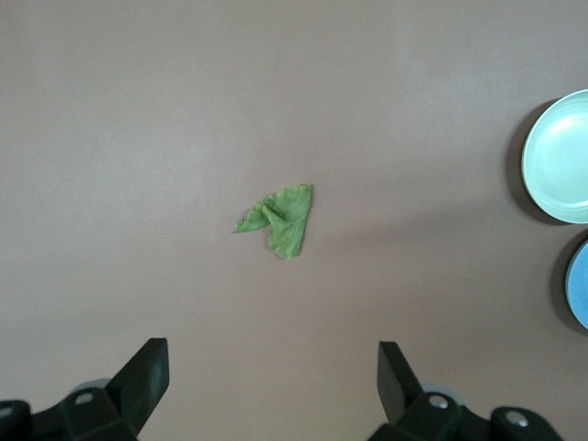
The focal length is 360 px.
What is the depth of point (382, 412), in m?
0.61
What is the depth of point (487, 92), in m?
0.53
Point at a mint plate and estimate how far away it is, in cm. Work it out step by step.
Pixel: (559, 156)
Endpoints: (554, 102), (554, 218)
Apparent span = 218 - 102 = 116 px
Physical span ≈ 17.3 cm
Depth = focal length × physical span / apparent span = 360 × 17.3 / 116 = 53.7 cm
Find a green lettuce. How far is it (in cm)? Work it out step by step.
Pixel: (282, 219)
Endpoints: (250, 210), (306, 223)
Apparent span = √((306 - 250)² + (223 - 210)²) = 57 px
Physical span ≈ 8.8 cm
Depth = focal length × physical span / apparent span = 360 × 8.8 / 57 = 55.6 cm
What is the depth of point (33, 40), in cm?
51.2
